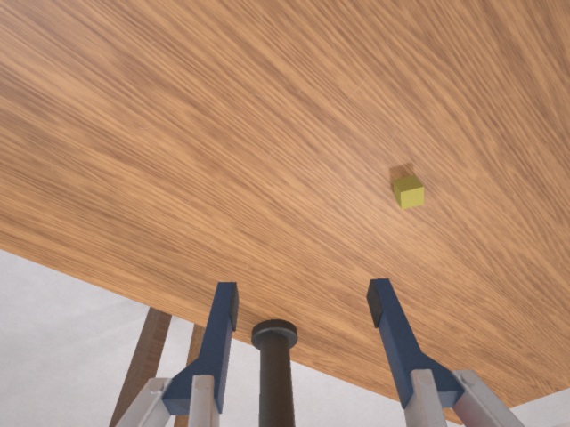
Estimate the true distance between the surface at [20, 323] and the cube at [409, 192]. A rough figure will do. 2232mm
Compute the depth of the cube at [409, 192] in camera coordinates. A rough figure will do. 382mm
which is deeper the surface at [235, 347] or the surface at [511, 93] The surface at [235, 347]
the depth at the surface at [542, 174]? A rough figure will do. 409mm
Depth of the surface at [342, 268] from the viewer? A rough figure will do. 503mm
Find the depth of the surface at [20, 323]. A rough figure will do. 1746mm
